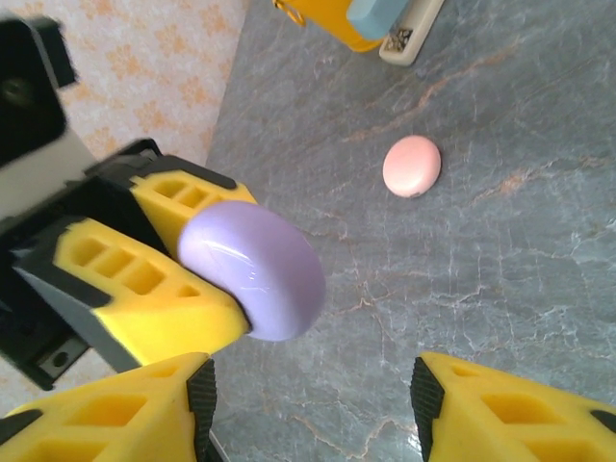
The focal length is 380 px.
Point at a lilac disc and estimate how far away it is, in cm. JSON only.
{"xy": [236, 244], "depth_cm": 10.3}
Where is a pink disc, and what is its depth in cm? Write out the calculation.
Pixel: (411, 166)
Edge pixels: (411, 136), (411, 196)
Size in the image = 196 - 136 = 60 px
Real size ≈ 4.9 cm
Distance = focal length × real size / size in the image = 380 × 4.9 / 60 = 31.0 cm
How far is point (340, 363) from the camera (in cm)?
33.5
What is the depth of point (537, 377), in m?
0.216
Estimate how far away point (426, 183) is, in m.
0.286
